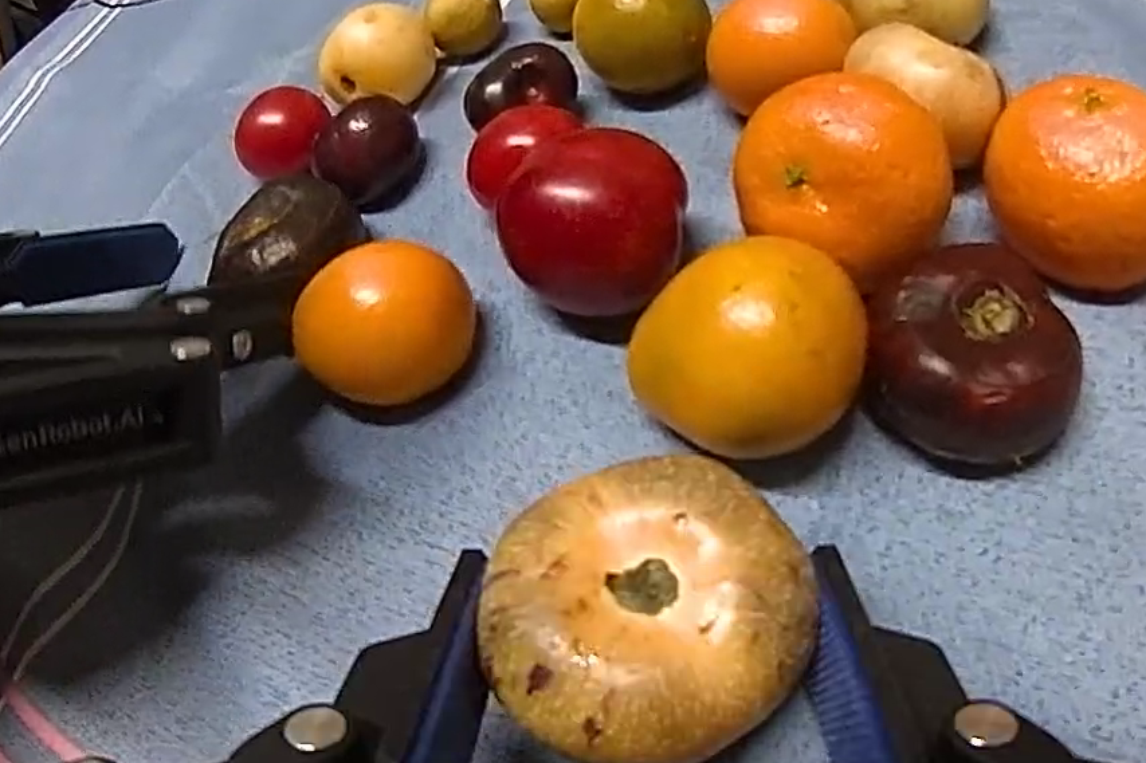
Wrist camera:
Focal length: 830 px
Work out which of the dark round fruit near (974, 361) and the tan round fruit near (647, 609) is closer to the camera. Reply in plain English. That would be the tan round fruit.
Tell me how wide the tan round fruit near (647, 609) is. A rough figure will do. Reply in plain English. Roughly 4cm.
